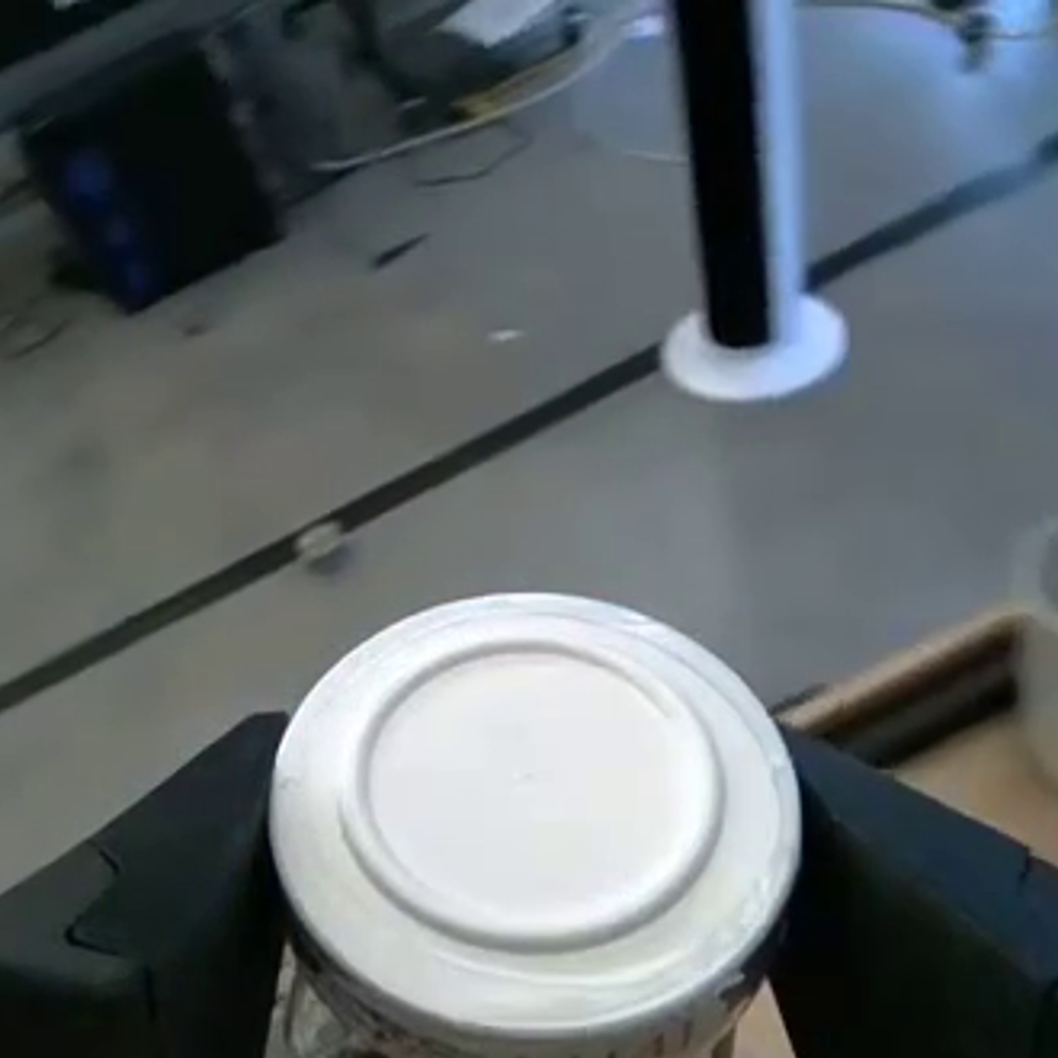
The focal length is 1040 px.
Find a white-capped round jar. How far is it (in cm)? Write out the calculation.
Position in the image: (533, 822)
Opposite edges: (274, 846), (796, 846)
Size in the image = 796 - 274 = 522 px
Physical size ≈ 4.3 cm
Distance from the camera = focal length × physical size / size in the image = 1040 × 4.3 / 522 = 8.6 cm
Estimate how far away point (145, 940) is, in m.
0.063
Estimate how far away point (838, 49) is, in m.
2.438
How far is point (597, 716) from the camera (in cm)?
9.2
